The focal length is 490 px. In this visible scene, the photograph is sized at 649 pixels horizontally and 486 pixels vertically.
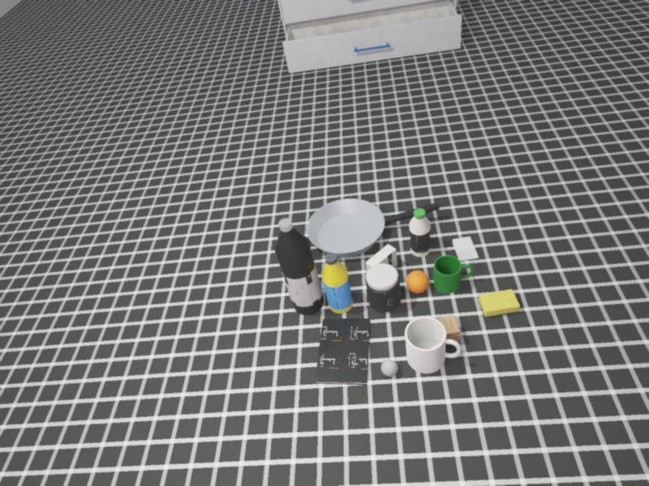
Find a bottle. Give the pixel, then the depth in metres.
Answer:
[298,269], 1.196 metres

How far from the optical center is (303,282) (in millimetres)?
1232

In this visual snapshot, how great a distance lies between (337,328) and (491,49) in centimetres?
161.5

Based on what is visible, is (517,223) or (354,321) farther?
(517,223)

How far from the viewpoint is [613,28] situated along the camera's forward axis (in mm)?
2164

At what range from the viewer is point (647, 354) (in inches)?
43.46

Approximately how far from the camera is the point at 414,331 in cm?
117.8

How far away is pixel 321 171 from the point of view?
1774 mm

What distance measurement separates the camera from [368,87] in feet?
7.027

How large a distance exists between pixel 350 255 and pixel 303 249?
11.83 inches

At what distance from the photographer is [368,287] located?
125.2 centimetres

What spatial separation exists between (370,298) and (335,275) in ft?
0.421

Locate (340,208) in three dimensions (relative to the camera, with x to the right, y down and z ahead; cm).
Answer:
(5.1, -11.2, 158.2)

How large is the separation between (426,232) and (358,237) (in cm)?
23.7

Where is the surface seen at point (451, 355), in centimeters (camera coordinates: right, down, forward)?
(29.9, 26.5, 114.7)

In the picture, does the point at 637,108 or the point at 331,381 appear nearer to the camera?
the point at 331,381

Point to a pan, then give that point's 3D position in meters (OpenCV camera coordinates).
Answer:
(351, 226), at (0.086, -0.053, 1.542)

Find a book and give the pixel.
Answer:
[343,351]

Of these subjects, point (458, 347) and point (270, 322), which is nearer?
point (458, 347)

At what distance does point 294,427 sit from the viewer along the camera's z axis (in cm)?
111.6
